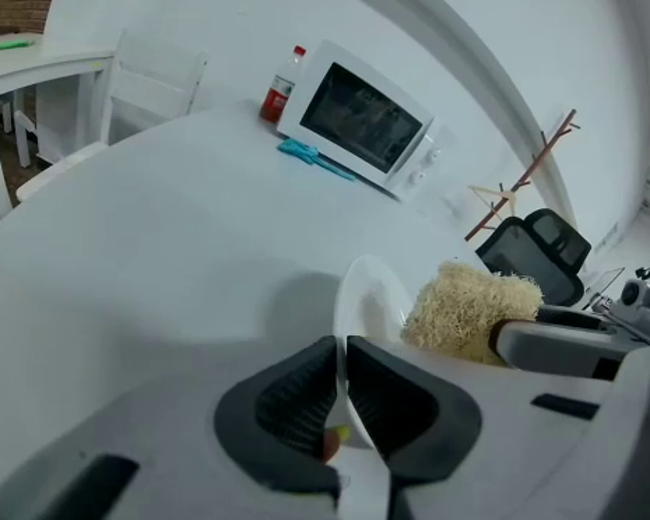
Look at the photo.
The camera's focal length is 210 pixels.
**Are the camera and the scrubber seen at (466, 308) separated by more than 20 centimeters? Write 1 for yes and 0 for no.**
0

**The point at (336, 243) is how far from the camera? Reply in plain English.**
Close to 27.6 centimeters.

**checking depth order, the point at (232, 69) or the point at (449, 338) nearer the camera? Reply in plain English.**
The point at (449, 338) is the nearer one.

**is the point at (498, 157) more distant from the lens than the point at (352, 189)
Write 1 for yes and 0 for no.**
1

**please estimate depth for the point at (311, 281)
Reply in plain English.**
I'd estimate 20.9 centimeters.

**does the point at (178, 174) sit further than 11 centimeters away from the lens
Write 1 for yes and 0 for no.**
1

**What is the distance between the scrubber seen at (466, 308) and the point at (311, 281), measured point to point? Reply in plain English.**
About 13.9 centimeters.

